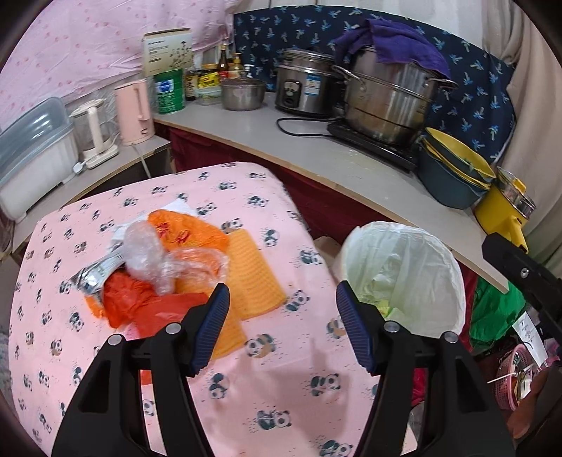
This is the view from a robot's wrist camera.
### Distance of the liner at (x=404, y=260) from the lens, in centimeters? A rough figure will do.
40 cm

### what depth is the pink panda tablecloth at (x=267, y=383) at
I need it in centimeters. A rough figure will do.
19 cm

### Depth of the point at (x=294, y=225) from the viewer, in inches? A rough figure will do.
14 in

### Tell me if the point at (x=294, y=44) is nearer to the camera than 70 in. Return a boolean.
true

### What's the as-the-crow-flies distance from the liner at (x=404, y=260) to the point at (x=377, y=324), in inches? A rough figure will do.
15 in

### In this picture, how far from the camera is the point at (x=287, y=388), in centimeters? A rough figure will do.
19 cm

